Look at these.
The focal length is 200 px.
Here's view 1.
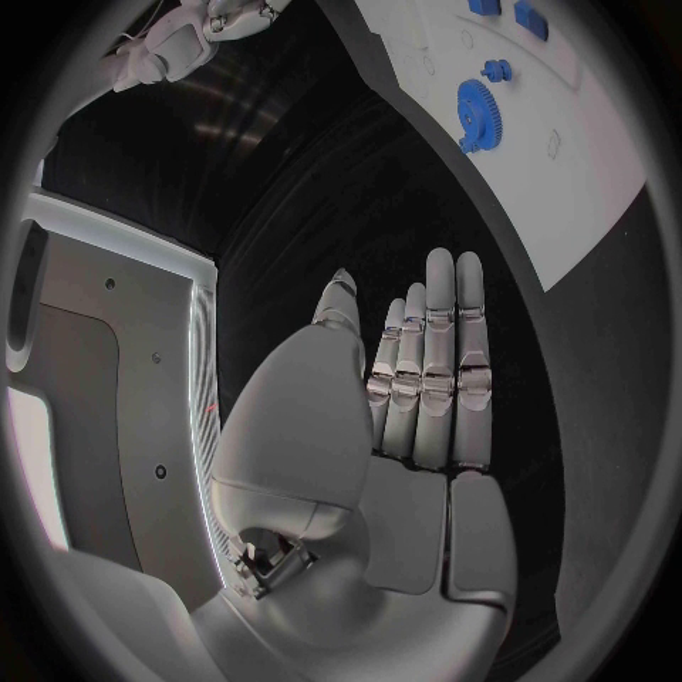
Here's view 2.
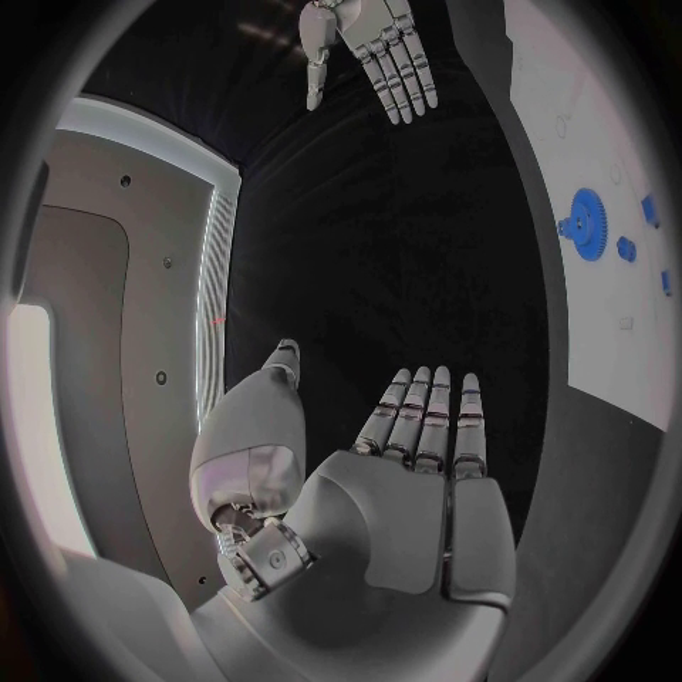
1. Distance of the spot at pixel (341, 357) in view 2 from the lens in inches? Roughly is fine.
28
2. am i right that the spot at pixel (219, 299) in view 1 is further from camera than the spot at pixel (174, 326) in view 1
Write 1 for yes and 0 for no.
1
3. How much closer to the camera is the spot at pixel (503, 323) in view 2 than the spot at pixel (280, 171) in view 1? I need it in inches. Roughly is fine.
24
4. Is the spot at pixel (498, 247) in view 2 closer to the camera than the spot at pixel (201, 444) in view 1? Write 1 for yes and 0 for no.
1
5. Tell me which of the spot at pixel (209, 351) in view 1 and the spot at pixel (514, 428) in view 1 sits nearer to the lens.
spot at pixel (514, 428) in view 1
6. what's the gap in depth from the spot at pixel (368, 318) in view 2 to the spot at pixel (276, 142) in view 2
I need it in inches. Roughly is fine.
14
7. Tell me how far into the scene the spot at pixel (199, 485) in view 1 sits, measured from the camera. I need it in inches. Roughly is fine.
40
